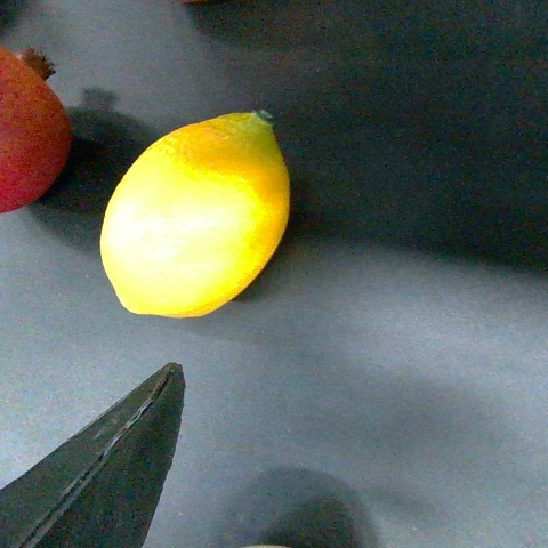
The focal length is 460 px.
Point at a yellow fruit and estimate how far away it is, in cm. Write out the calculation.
Pixel: (195, 222)
Opposite edges: (101, 254), (288, 186)
Apparent span = √((288 − 101)² + (254 − 186)²) = 199 px
Real span ≈ 7.0 cm
Distance = focal length × real span / apparent span = 460 × 7.0 / 199 = 16.2 cm
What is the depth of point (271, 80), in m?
0.22
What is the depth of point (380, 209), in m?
0.20
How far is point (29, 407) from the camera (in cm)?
21.5
